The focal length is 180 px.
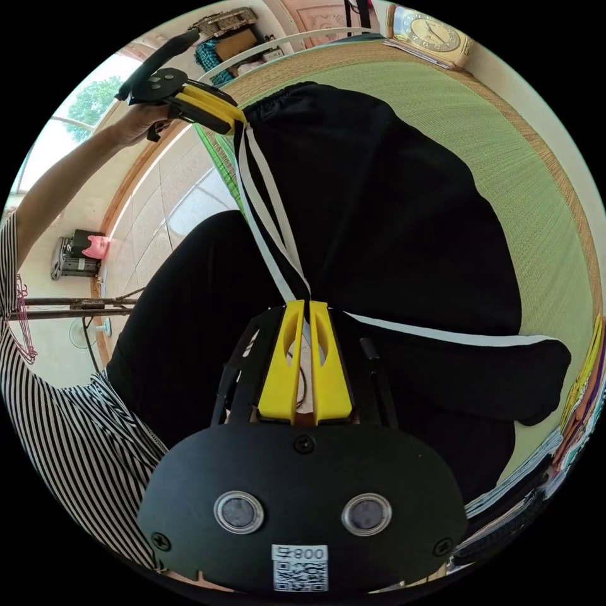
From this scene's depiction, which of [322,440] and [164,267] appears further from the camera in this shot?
[164,267]

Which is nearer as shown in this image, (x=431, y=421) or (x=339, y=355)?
(x=339, y=355)

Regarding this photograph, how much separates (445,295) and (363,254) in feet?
0.305

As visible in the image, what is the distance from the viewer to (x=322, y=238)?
167 mm

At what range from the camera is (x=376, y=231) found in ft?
0.507

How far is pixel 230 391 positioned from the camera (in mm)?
66

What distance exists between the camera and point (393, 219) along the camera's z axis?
0.147m

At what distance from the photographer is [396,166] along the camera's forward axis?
128 mm

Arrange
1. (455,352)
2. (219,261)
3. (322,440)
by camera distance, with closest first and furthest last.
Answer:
1. (322,440)
2. (455,352)
3. (219,261)

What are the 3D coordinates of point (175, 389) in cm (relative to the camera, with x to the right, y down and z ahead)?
(-16.4, 10.1, 17.4)

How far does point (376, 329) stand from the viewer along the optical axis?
167mm

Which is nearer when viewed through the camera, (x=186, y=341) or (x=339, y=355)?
(x=339, y=355)

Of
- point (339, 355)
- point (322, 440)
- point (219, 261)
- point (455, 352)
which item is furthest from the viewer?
point (219, 261)

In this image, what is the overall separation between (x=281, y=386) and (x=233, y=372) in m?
0.023

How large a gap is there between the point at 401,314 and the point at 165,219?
156.0 cm

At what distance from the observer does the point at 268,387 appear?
0.067 m

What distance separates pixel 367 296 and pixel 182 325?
207mm

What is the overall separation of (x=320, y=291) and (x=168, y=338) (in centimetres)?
18.6

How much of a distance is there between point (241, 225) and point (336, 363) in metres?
0.202

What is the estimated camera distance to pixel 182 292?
17.8 cm

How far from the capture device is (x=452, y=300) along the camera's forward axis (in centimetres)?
14.1

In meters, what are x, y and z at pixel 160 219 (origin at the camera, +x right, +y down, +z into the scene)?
(-1.116, -0.682, 0.991)

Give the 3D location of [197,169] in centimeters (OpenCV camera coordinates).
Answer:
(-76.4, -98.4, 88.5)
